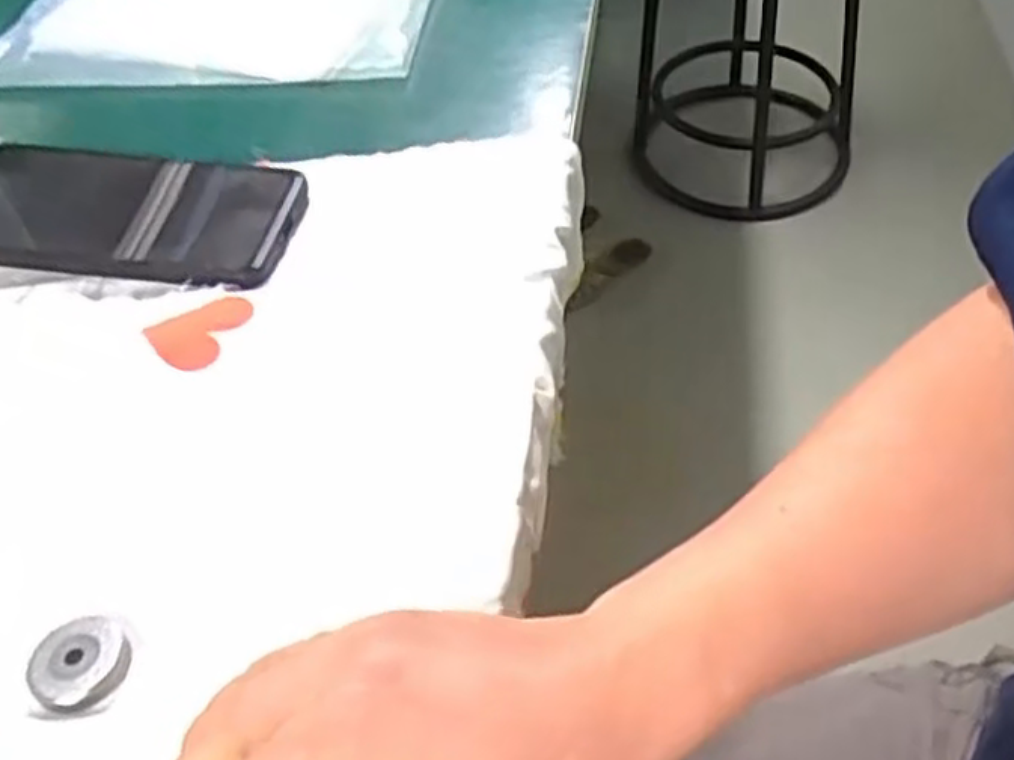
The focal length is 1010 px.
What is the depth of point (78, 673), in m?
0.323
